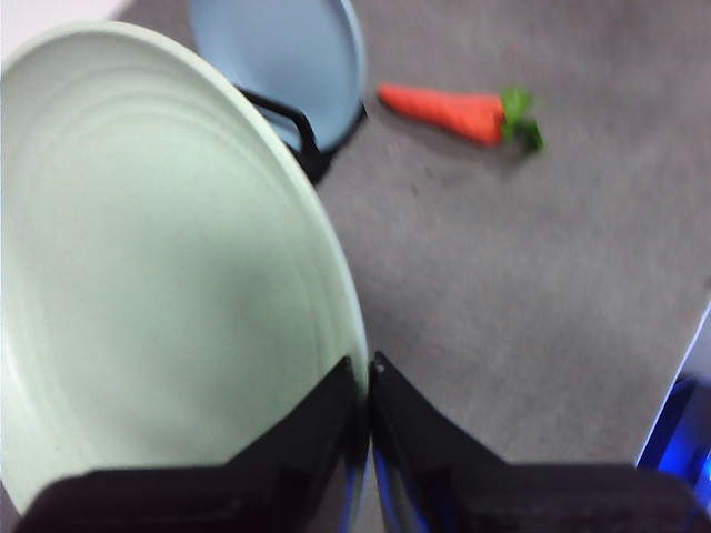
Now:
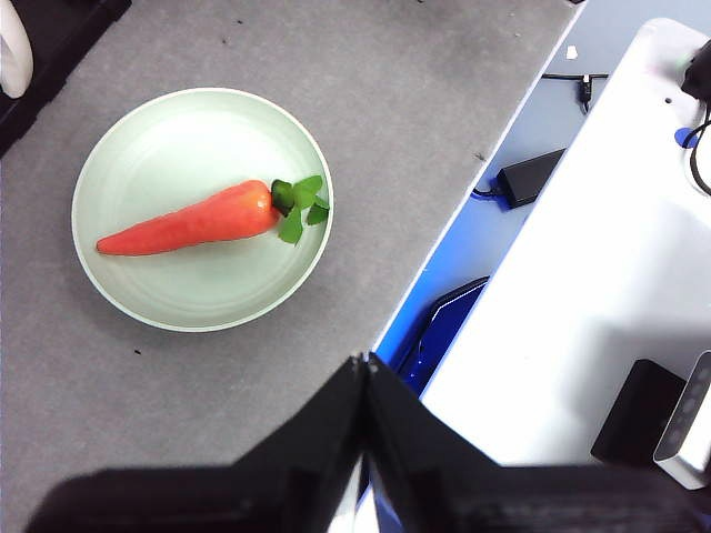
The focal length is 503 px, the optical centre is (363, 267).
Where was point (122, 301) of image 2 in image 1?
hidden
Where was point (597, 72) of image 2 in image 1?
out of view
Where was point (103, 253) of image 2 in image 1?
hidden
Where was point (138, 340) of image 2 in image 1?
hidden
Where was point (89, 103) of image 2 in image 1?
hidden
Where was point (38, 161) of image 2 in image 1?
hidden
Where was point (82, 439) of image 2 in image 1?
out of view
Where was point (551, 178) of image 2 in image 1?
out of view
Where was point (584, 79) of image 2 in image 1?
out of view
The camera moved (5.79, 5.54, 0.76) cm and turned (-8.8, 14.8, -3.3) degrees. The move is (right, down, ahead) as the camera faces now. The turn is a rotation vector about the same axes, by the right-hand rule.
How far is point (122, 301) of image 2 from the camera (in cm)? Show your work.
In image 1: hidden, so can't triangulate
Depth by eye ~ 37.7 cm
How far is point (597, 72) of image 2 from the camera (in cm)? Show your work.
In image 1: out of view, so can't triangulate
Depth by eye ~ 125.0 cm
